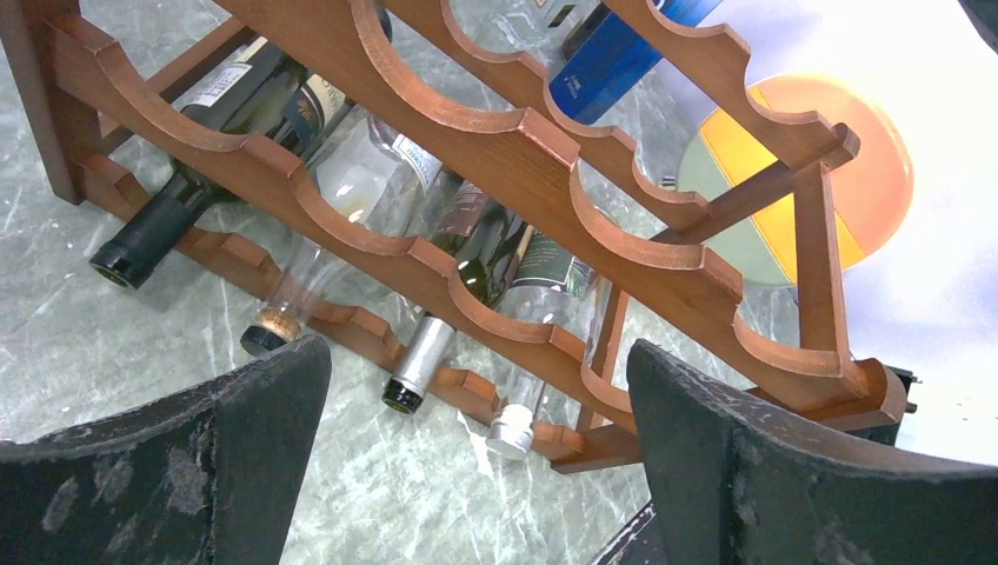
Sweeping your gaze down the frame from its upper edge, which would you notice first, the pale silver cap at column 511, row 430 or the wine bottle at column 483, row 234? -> the wine bottle
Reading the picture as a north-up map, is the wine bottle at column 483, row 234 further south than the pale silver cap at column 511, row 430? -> no
